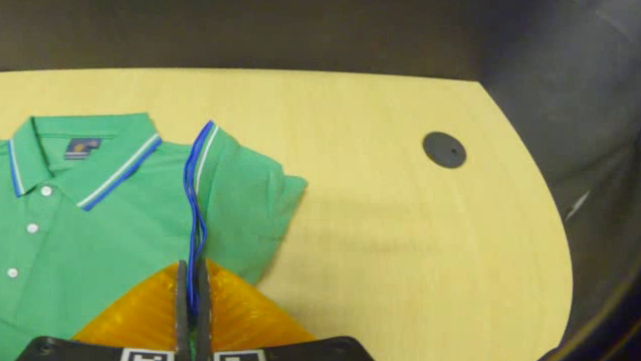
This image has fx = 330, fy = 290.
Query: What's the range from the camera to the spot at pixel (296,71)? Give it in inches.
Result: approx. 14.9 inches
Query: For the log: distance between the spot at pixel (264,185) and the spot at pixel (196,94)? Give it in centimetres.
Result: approx. 16.3 centimetres
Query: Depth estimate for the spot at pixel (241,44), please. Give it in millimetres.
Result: approx. 331 millimetres
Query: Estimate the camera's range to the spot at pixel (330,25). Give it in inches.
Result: approx. 12.6 inches
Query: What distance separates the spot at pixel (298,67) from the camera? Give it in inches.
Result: approx. 14.8 inches
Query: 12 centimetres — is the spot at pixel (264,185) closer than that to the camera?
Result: no
